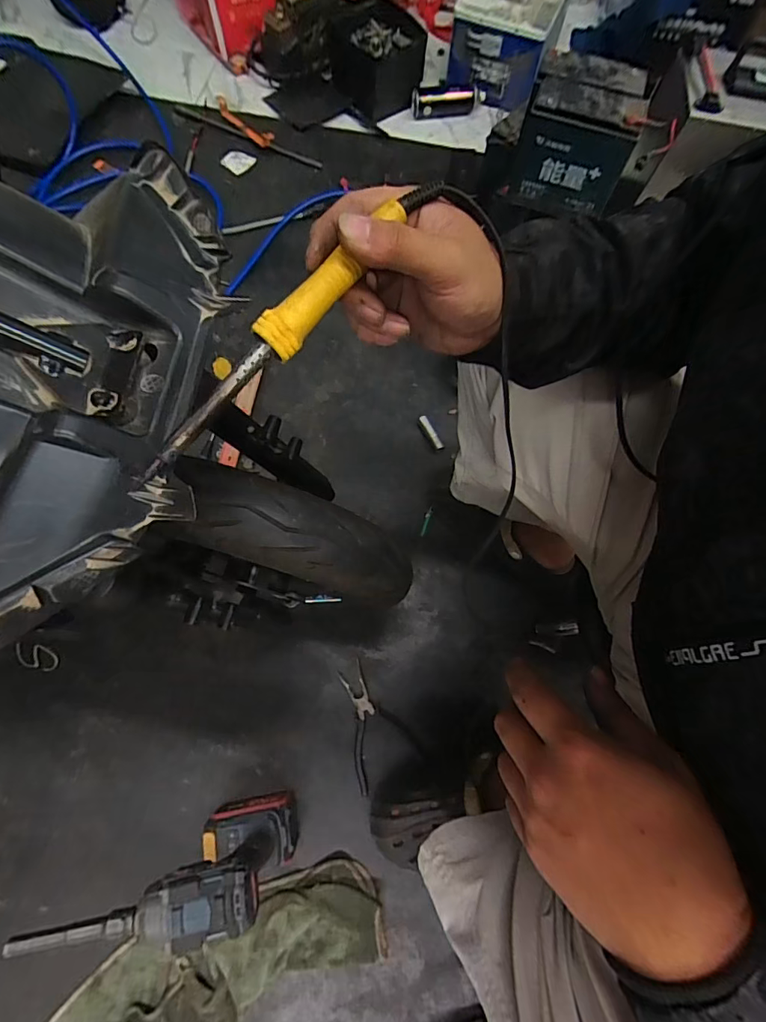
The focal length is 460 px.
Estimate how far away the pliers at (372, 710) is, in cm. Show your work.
Opposite edges: (355, 660), (424, 755)
Actual span across the line of sight ≈ 19.2 cm
Span in the image = √((424 − 355)² + (755 − 660)²) = 117 px
Distance = focal length × actual span ÷ span in the image = 460 × 19.2 ÷ 117 = 75.5 cm
